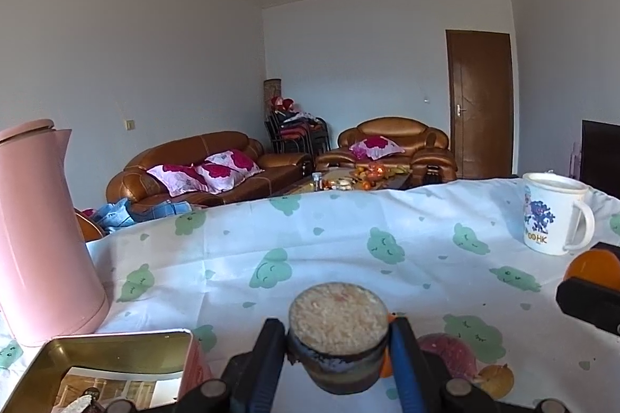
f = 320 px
Query: Measuring distance in pixels from the image's bottom edge, which of the purple round fruit near column 455, row 354 or the orange near column 596, row 266 is farther?
Result: the orange
Query: A bar sliding in from the left side of the image would reach which one last, the orange near column 596, row 266 or the purple round fruit near column 455, row 354?
Result: the orange
Query: Which side of the purple round fruit near column 455, row 354 needs a block so the orange near column 596, row 266 can't slide sideways into it, right or left, from the camera's view?
Result: right
